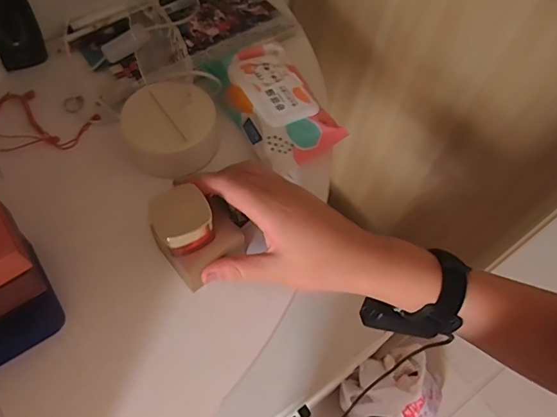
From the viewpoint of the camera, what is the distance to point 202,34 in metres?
0.561

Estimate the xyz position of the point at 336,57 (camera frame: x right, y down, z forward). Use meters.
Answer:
(0.093, -0.242, 0.740)

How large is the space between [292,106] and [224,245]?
0.545 ft

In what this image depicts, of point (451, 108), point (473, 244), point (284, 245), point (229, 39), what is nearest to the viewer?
point (284, 245)

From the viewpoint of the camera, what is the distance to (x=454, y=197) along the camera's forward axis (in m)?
0.730

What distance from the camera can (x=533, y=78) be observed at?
0.526 meters

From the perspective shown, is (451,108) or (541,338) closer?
(541,338)

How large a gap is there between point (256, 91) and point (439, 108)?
0.304 meters

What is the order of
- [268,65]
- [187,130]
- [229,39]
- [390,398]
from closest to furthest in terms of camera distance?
[187,130] < [268,65] < [229,39] < [390,398]

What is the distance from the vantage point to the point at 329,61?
0.757 m

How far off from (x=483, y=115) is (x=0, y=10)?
57.5cm

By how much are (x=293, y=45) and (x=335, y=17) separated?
170mm

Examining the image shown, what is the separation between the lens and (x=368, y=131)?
782 millimetres

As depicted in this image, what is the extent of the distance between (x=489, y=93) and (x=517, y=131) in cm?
6.3

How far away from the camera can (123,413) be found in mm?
369

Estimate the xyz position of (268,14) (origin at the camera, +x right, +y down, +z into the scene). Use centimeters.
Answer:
(-1.3, -24.6, 58.0)

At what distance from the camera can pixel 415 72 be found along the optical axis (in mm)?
636

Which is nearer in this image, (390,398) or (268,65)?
(268,65)

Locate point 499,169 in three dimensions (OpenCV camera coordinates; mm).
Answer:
(305, -54, 655)

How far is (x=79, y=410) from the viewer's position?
0.362 m

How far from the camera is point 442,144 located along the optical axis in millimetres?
683

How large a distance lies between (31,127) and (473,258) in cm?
69.2

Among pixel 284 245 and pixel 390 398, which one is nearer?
pixel 284 245
